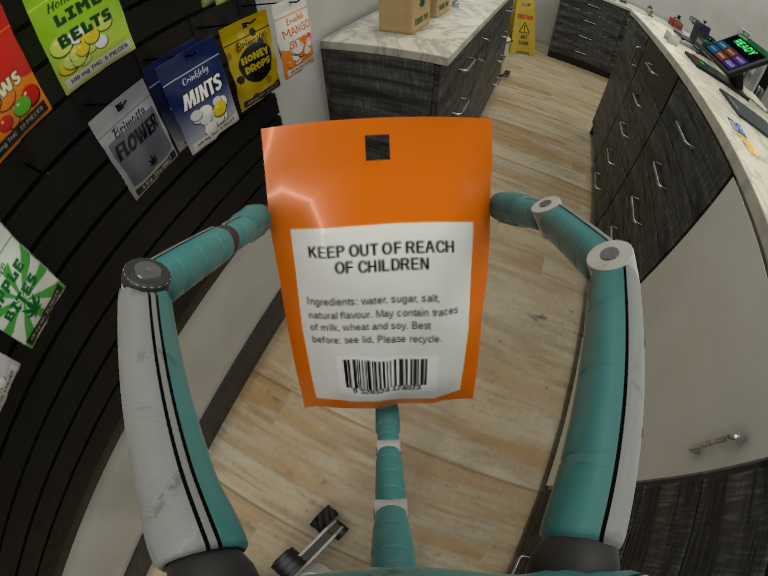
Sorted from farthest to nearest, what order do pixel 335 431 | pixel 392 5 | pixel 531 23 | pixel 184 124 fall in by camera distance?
pixel 531 23 → pixel 335 431 → pixel 392 5 → pixel 184 124

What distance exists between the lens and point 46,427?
44.1 centimetres

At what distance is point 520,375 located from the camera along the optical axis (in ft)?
4.164

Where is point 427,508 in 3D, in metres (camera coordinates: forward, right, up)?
(1.031, 0.150, -0.759)

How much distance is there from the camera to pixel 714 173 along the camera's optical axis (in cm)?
54.3

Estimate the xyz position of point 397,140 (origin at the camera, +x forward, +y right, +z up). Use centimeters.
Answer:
(15.1, 0.6, 6.8)

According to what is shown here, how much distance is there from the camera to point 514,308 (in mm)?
1419

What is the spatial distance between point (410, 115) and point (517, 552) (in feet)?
5.061

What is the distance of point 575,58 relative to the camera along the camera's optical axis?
9.066 feet

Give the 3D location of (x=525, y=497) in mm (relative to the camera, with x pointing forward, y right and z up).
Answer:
(1028, 509, -754)

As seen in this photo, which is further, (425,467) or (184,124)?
(425,467)

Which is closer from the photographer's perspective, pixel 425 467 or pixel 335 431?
pixel 425 467

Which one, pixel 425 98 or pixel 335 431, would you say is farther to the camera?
pixel 335 431

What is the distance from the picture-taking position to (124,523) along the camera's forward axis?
72.1 cm

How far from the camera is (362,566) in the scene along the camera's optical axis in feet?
3.031

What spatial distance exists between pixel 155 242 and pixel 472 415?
45.12 inches

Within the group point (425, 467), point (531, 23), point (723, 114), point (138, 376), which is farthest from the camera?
point (531, 23)

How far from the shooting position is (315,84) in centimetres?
99.6

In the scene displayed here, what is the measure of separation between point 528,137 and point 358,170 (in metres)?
2.345

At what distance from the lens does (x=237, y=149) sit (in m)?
0.788

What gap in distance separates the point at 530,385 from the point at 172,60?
1.440 m

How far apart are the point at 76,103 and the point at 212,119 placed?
0.829 ft

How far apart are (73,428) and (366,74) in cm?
125.3
